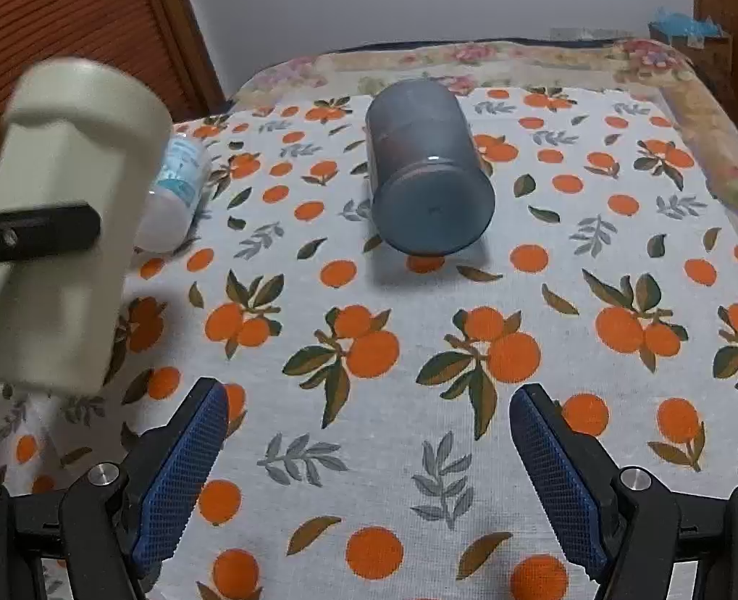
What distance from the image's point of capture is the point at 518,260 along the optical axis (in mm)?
229

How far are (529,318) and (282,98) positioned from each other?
3.703 feet

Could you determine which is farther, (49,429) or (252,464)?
(49,429)

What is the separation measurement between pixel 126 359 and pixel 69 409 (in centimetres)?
5.0

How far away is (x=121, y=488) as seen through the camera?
7.2cm

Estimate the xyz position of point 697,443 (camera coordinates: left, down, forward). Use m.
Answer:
(-0.135, 0.062, 0.141)

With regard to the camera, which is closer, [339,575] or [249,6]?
[339,575]

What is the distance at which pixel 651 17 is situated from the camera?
150.9cm

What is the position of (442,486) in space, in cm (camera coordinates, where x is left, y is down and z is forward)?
(-2.8, 7.2, 16.1)

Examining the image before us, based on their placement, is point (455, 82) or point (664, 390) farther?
point (455, 82)

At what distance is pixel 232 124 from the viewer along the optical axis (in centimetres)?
42.9

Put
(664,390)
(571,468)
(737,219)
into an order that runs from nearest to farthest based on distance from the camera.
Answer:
(571,468) < (664,390) < (737,219)

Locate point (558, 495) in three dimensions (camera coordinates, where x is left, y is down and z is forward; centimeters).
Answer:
(-4.1, 4.3, 8.4)

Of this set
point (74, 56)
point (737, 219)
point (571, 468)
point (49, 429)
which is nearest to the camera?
point (571, 468)

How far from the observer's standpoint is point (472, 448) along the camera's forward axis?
168 millimetres

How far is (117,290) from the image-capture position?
6.77 inches

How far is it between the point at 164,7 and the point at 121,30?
20.8 cm

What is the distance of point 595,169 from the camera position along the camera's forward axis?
267 mm

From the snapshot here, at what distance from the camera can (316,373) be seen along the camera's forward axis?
208mm

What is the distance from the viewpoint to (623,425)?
15.7 centimetres

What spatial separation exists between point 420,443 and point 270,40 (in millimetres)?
2437

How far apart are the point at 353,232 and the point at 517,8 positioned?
81.50 inches

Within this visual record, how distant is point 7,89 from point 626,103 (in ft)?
3.599
